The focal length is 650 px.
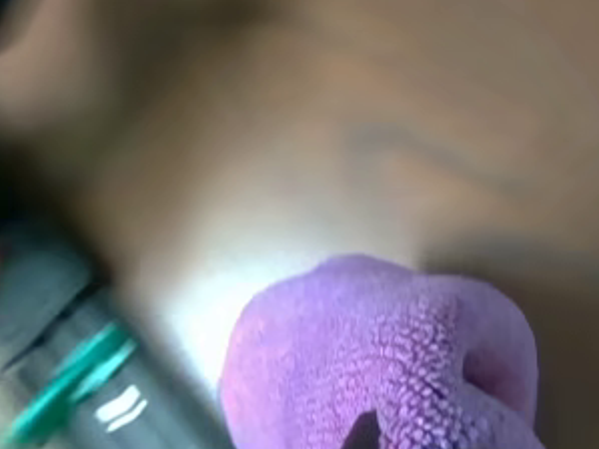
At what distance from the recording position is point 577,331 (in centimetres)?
30.9

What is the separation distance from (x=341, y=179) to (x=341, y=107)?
42 millimetres

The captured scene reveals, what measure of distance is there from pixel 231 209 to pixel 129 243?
0.068 m

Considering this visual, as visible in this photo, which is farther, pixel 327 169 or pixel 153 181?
pixel 153 181

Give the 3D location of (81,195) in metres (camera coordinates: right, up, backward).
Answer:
(-0.132, 0.018, -0.421)

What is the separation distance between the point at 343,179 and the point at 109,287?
15.5cm

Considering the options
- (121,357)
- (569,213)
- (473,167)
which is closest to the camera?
(569,213)

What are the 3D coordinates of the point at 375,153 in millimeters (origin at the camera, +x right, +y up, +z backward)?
(43, 40, -359)

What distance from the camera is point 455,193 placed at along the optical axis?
0.341 metres

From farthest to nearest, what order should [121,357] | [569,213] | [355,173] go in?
[121,357]
[355,173]
[569,213]

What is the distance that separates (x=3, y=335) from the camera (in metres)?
0.389

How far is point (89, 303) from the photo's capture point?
394 millimetres

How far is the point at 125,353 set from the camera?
38.5cm

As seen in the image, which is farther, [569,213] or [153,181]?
[153,181]

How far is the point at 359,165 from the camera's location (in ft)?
1.187

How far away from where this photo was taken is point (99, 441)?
0.384 m

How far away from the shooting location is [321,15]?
0.383 m

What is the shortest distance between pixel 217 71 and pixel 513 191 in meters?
0.191

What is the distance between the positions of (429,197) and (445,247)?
0.029 metres

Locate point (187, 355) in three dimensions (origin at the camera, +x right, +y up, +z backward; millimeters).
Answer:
(-62, -74, -381)

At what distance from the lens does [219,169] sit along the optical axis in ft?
1.284

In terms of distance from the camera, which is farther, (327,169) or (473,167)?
(327,169)

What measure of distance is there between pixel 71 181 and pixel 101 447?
0.161 meters
